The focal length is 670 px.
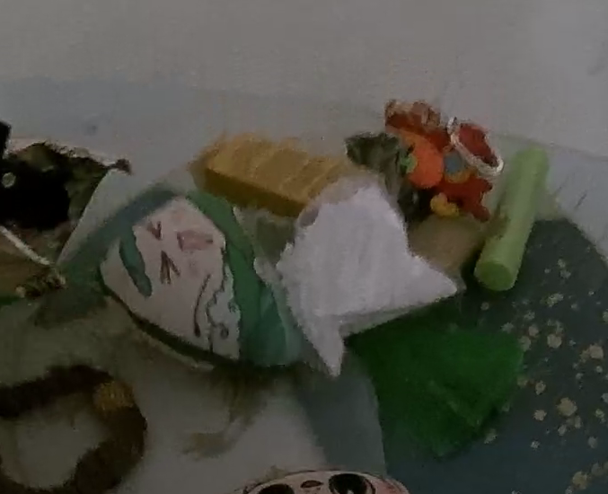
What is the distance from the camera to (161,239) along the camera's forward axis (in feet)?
0.725

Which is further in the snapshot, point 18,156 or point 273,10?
point 273,10

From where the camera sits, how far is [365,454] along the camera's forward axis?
20.8 cm

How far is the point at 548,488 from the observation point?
0.636 feet

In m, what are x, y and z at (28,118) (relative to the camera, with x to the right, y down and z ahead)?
(-0.166, -0.084, 0.384)

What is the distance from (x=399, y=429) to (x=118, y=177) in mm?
193

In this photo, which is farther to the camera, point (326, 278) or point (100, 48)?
point (100, 48)

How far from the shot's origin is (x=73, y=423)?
0.224 meters

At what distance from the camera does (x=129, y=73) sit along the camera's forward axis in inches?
16.01

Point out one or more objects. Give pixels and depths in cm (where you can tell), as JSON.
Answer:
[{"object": "dark braided ring", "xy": [45, 444]}, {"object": "yellow box", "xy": [274, 170], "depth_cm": 26.8}, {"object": "round blue speckled mat", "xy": [584, 403], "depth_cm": 21.5}, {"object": "green cylinder", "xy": [512, 219], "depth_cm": 25.9}, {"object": "red-orange toy", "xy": [440, 161], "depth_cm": 25.6}]

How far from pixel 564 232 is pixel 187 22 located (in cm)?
30.0

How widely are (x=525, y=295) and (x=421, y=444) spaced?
0.079 metres

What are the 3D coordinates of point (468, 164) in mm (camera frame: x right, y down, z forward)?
(63, -33, 256)

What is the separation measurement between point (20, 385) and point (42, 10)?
39.4cm

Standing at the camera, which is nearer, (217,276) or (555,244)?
(217,276)

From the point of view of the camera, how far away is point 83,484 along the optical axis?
7.93 inches

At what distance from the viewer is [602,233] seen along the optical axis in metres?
0.275

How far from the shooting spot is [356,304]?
0.715ft
